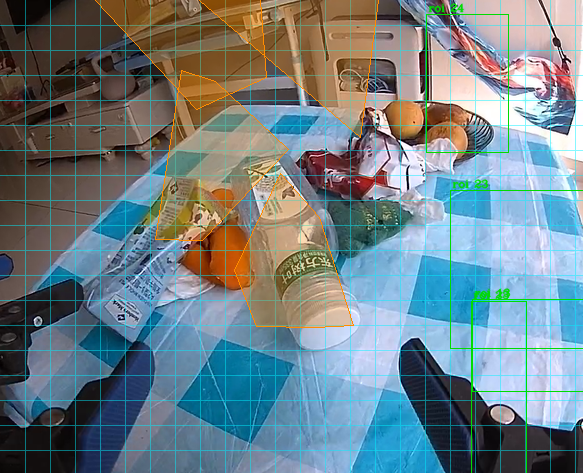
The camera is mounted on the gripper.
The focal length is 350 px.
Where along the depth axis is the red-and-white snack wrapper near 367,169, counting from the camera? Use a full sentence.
Measured from the camera, the red-and-white snack wrapper near 367,169 is 260 millimetres away.
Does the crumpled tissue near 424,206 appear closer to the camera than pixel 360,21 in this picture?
Yes
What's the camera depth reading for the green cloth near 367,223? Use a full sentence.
Along the camera's viewing axis, the green cloth near 367,223 is 249 millimetres out.
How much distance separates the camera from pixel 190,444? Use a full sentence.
Relative to the camera, pixel 190,444 sits at a depth of 165 millimetres.
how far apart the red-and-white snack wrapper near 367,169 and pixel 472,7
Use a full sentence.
The actual distance between the red-and-white snack wrapper near 367,169 and pixel 472,7 is close to 882 millimetres.
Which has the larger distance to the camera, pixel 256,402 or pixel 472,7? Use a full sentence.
In terms of distance to the camera, between pixel 256,402 and pixel 472,7 the larger belongs to pixel 472,7.
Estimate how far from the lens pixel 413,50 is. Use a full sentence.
The camera is separated from pixel 413,50 by 900 millimetres.
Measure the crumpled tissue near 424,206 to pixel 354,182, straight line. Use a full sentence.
The segment joining the crumpled tissue near 424,206 and pixel 354,182 has a length of 58 millimetres.
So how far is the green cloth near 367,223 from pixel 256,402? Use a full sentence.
In the real scene, the green cloth near 367,223 and pixel 256,402 are separated by 145 millimetres, point to point.
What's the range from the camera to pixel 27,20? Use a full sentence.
The estimated depth of pixel 27,20 from the camera is 1493 millimetres.
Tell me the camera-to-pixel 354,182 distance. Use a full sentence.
From the lens, pixel 354,182 is about 267 millimetres away.
